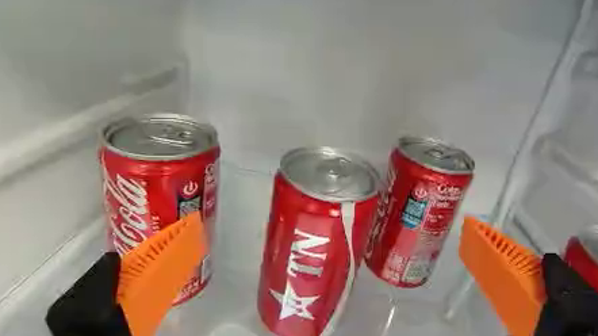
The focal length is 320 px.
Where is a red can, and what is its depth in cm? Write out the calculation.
Pixel: (307, 264)
Edge pixels: (265, 234), (361, 256)
Size in pixels = √((361 − 265)² + (256 − 234)²) = 98 px
True size ≈ 5.2 cm
Distance = focal length × true size ÷ size in pixels = 320 × 5.2 ÷ 98 = 17.0 cm
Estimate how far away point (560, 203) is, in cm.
30.3
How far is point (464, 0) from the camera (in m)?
0.30
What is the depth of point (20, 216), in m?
0.18
